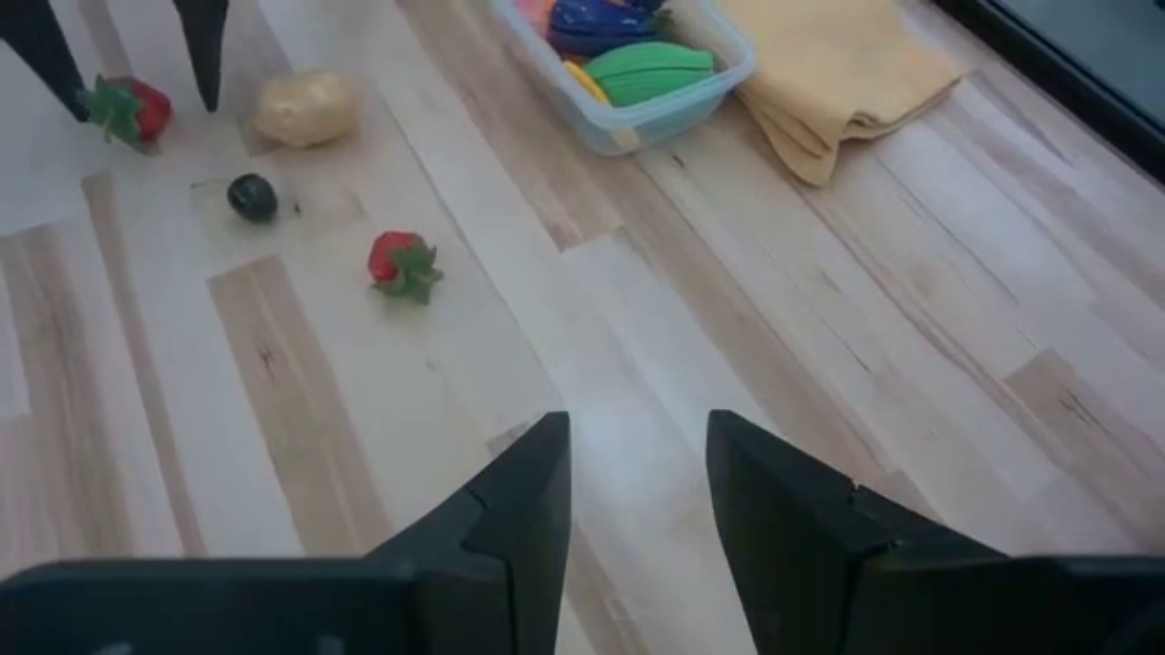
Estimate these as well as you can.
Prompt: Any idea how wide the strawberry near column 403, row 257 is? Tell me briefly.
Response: 3.7 cm wide.

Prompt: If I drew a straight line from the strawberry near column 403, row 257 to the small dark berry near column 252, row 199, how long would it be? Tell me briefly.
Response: I get 9.8 cm.

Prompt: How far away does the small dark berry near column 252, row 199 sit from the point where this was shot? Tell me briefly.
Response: I'd say 32.0 cm.

